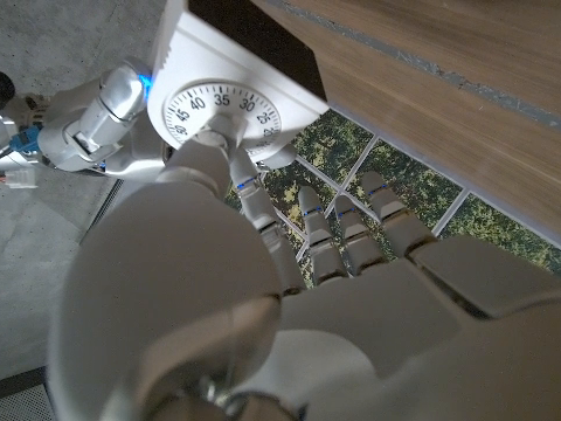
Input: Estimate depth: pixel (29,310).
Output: It's about 114.1 cm away.
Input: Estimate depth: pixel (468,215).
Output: It's about 45.5 cm away.
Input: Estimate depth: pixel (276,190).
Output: It's about 67.4 cm away.
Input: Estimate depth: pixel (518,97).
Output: It's about 21.1 cm away.
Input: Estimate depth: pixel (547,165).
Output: It's about 25.8 cm away.
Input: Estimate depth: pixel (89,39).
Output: It's about 77.5 cm away.
